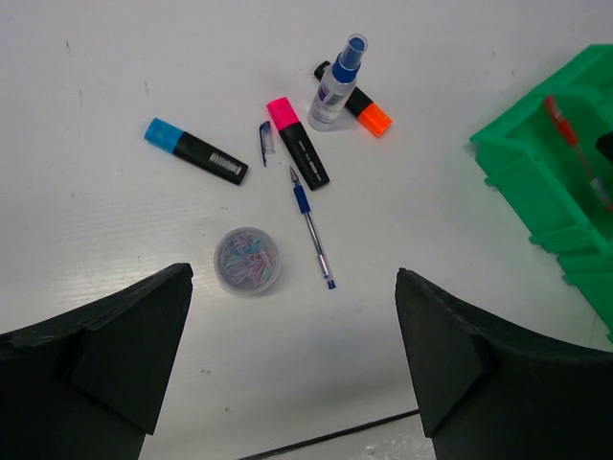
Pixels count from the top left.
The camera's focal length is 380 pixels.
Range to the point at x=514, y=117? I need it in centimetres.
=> The camera is 43.0 centimetres from the point at x=514, y=117.
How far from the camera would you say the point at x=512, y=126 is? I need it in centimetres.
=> The camera is 42.4 centimetres from the point at x=512, y=126.
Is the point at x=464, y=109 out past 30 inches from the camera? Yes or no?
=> No
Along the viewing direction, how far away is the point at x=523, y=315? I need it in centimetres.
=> 43.1 centimetres.
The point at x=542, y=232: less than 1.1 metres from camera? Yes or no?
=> Yes
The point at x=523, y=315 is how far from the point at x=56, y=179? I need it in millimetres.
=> Looks like 517 millimetres.
